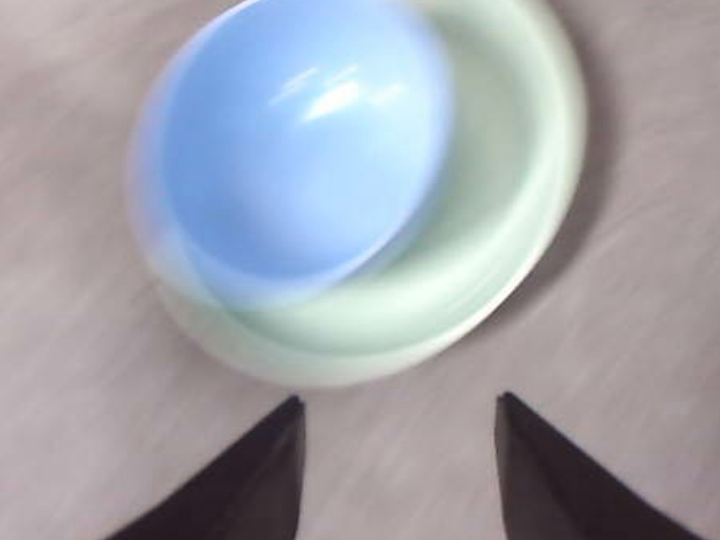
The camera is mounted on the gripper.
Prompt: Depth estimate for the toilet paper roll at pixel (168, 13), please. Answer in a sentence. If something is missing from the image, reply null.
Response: null

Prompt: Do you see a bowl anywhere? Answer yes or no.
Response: yes

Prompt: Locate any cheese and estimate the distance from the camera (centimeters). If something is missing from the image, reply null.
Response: null

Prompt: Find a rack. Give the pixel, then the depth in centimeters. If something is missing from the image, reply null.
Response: null

